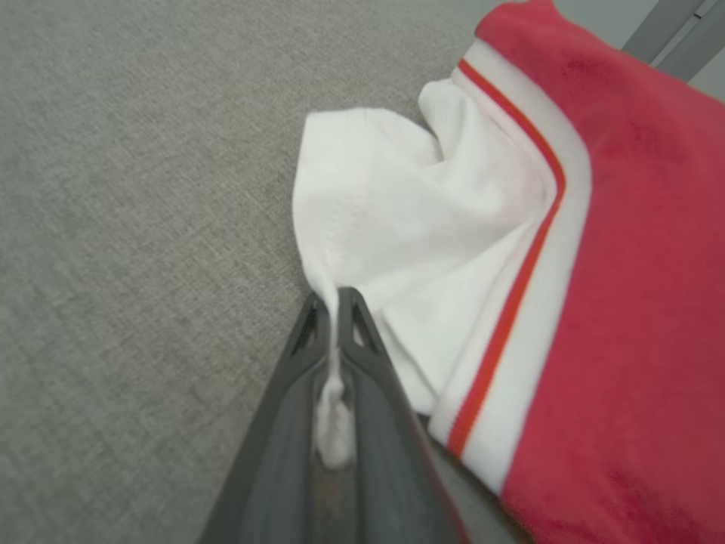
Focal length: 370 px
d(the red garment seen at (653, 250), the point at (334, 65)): 5.0 inches
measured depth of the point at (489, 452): 3.3 inches
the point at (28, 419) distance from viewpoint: 2.7 inches
